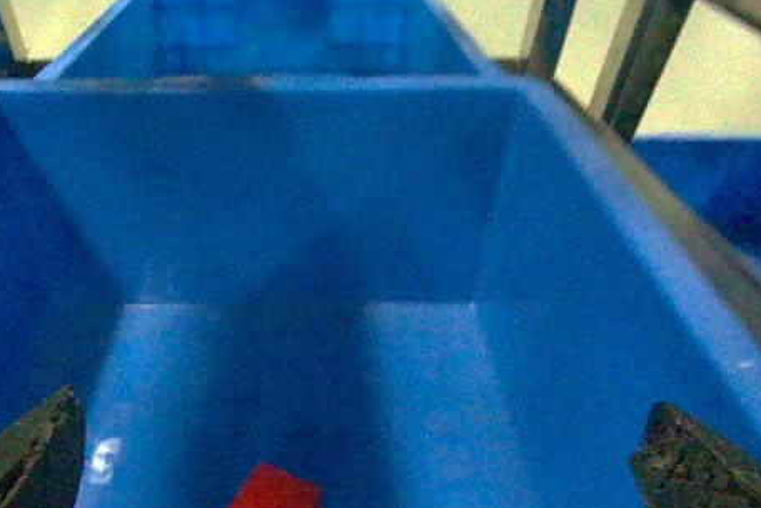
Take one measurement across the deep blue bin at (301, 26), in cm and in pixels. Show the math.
Real size: about 33.1 cm
Edge pixels: (88, 29), (457, 24)
Apparent size = sqrt((457 - 88)^2 + (29 - 24)^2) = 369 px
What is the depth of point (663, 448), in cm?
9.5
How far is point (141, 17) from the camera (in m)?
0.728
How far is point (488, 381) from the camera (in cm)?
43.8
